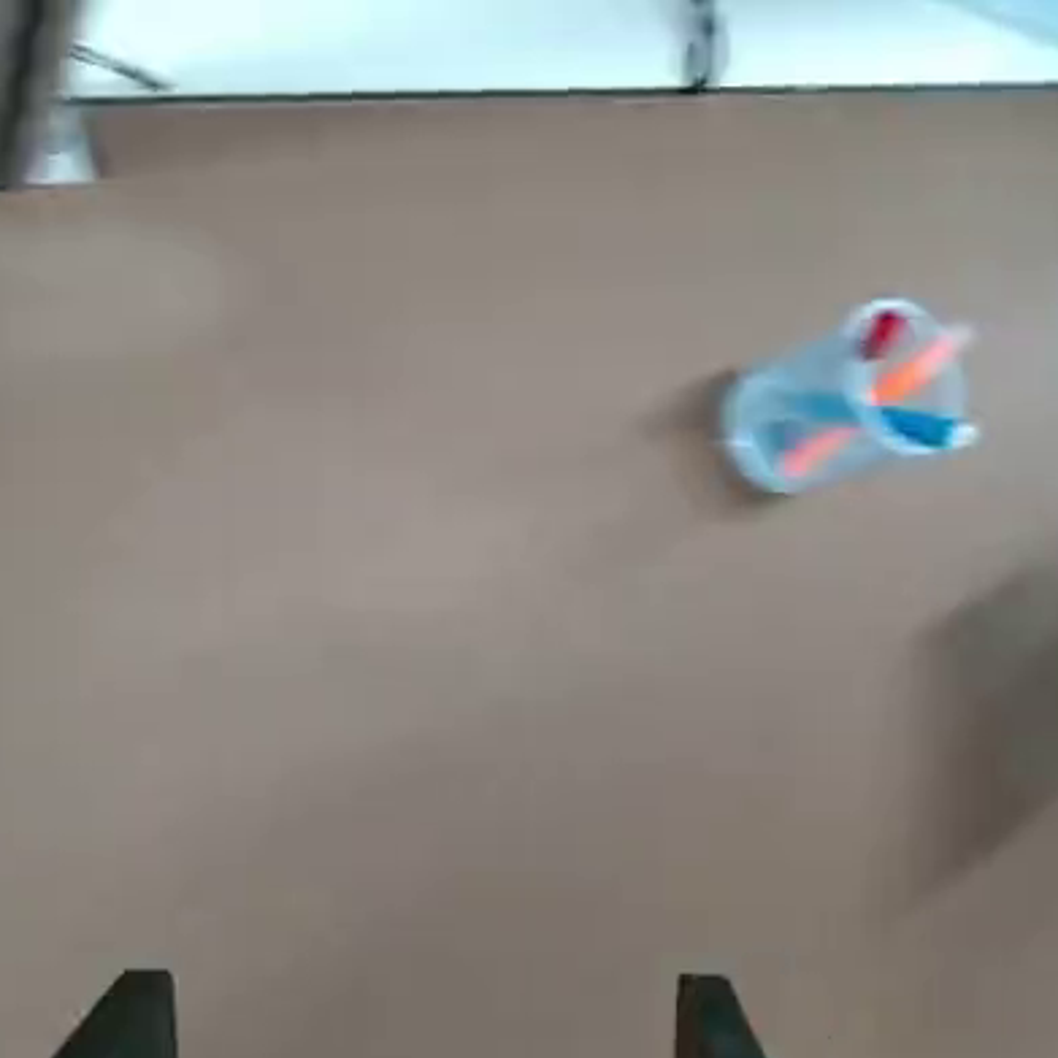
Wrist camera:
Give me the depth of the pen cup near (848, 407).
(1) 60 centimetres
(2) 17 centimetres
(3) 32 centimetres

(1)

